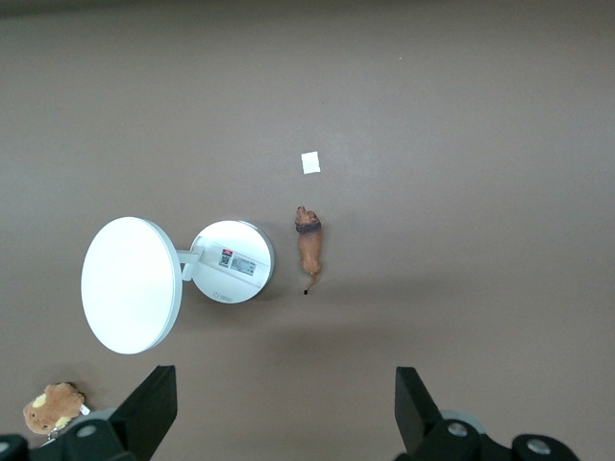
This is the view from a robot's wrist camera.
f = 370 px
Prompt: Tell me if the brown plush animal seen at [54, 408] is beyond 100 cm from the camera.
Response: No.

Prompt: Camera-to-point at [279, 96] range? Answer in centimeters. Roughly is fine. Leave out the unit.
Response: 54

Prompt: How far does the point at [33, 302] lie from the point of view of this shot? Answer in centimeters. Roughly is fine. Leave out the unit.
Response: 58

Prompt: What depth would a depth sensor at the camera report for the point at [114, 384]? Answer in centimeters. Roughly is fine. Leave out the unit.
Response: 58

